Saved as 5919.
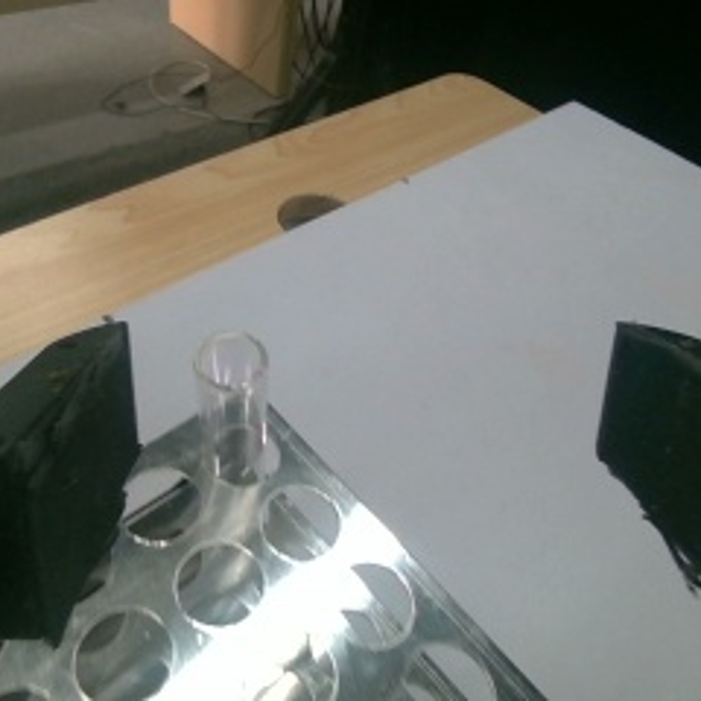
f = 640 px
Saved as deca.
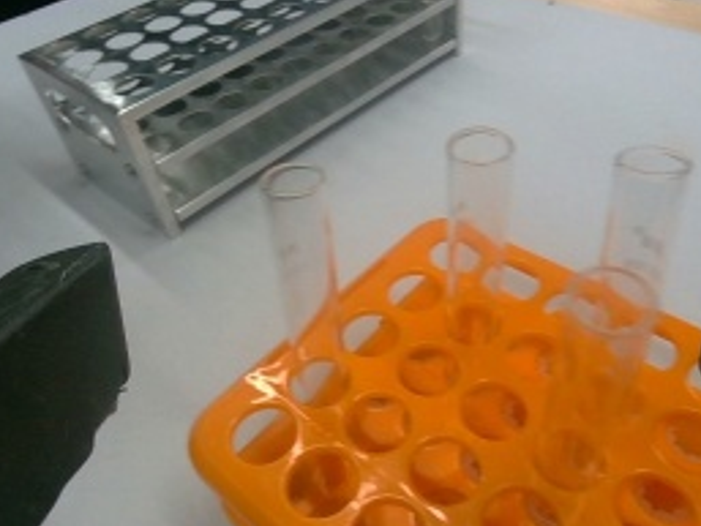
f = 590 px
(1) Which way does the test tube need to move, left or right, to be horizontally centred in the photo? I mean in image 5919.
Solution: right
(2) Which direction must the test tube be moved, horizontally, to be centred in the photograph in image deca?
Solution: left
